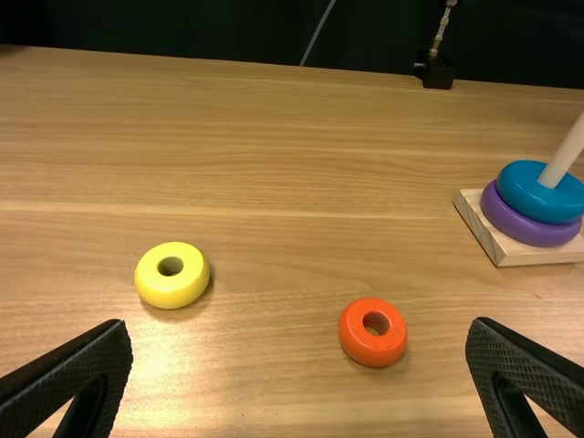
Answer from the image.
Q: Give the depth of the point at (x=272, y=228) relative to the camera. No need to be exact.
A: 30 centimetres.
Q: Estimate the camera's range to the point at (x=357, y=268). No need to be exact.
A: 28 centimetres.
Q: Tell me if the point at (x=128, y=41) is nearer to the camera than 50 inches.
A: Yes.
